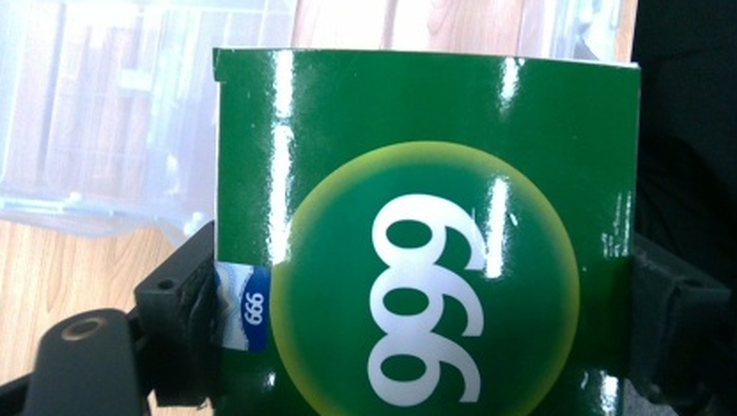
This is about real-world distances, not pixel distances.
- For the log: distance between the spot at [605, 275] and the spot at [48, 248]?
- ~39.5 cm.
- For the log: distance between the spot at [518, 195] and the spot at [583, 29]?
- ~26.3 cm.
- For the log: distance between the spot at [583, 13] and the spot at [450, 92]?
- ~26.6 cm.
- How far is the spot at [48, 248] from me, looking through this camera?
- ~31.5 cm.
